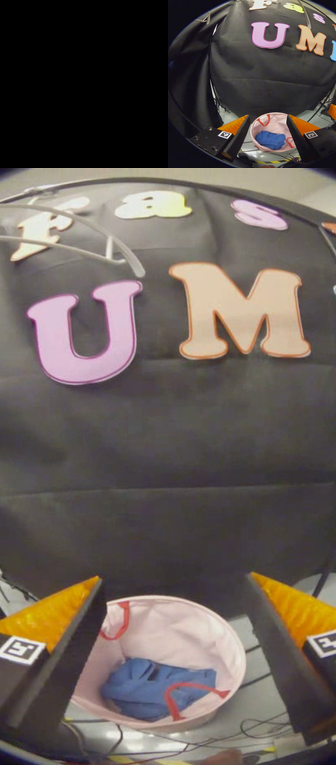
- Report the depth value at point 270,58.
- 51.3 centimetres
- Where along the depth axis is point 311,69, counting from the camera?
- 49.5 centimetres
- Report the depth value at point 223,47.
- 49.5 centimetres
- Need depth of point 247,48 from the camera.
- 49.7 centimetres
